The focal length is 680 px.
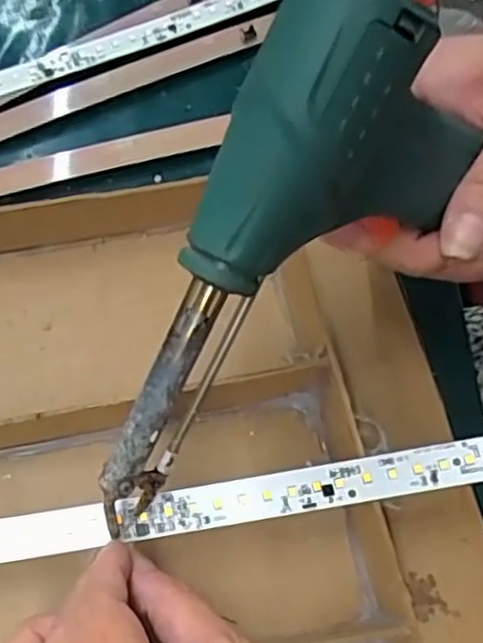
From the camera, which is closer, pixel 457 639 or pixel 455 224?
pixel 455 224

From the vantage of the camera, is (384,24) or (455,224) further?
(455,224)

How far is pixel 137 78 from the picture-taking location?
402mm

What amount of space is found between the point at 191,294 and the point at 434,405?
15.7 cm

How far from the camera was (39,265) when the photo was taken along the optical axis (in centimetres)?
34.7

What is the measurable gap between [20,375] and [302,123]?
0.186 meters

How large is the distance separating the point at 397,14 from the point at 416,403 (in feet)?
0.598

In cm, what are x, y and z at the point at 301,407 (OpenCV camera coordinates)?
(2.7, 4.2, 31.9)

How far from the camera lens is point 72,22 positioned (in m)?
0.436

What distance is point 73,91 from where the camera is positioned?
1.289 feet

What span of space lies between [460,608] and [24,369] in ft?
0.733

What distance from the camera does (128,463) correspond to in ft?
0.757

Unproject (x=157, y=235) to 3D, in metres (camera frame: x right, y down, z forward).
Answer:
(-0.045, -0.042, 0.359)

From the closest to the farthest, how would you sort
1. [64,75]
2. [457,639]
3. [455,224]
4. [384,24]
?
[384,24] < [455,224] < [457,639] < [64,75]

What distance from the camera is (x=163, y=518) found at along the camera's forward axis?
259mm

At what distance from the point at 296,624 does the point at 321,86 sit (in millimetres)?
203

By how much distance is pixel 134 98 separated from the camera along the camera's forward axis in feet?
1.323

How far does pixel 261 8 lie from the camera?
0.430 metres

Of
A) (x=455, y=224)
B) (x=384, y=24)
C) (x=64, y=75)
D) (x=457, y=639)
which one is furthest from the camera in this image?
(x=64, y=75)

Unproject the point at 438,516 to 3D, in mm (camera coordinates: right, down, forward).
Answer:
(85, 87, 299)

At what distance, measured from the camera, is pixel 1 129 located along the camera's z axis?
38.2 cm

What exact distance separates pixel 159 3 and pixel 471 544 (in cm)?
34.2
